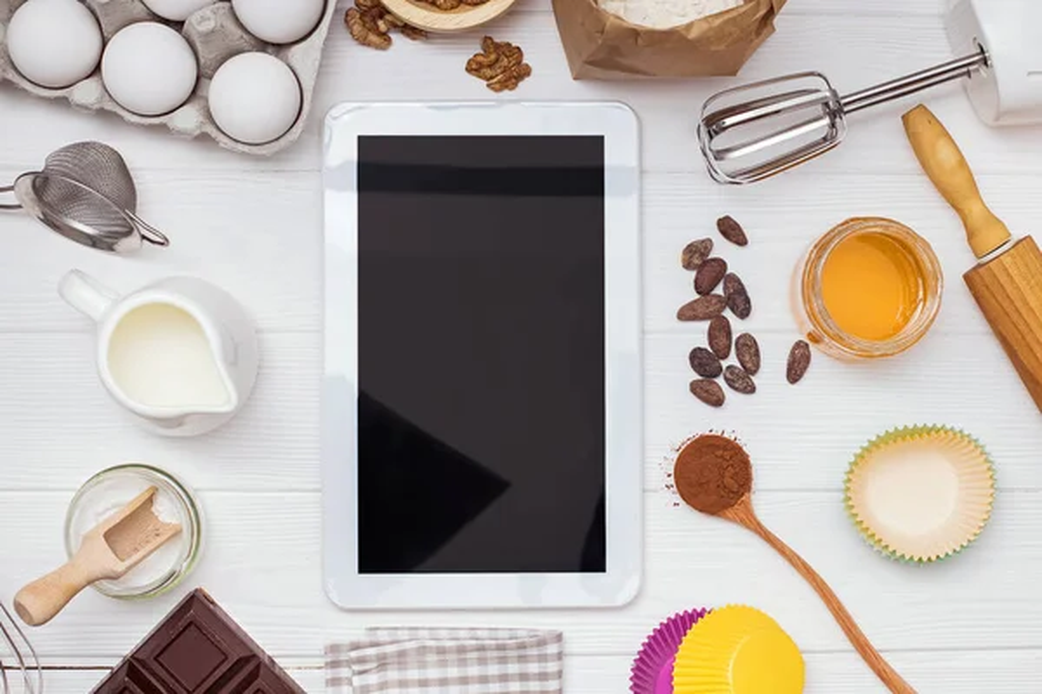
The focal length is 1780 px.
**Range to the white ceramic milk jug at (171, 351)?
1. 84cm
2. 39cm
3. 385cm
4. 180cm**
1. 84cm

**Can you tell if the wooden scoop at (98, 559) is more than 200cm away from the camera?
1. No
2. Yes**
1. No

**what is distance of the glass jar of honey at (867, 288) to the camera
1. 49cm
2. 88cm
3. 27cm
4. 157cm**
2. 88cm

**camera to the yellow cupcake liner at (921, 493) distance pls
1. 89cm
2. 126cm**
1. 89cm

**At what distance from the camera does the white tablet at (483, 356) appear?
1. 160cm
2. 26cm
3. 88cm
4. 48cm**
3. 88cm

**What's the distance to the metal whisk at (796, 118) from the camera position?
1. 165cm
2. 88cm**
2. 88cm

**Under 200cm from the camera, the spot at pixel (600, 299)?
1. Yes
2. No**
1. Yes

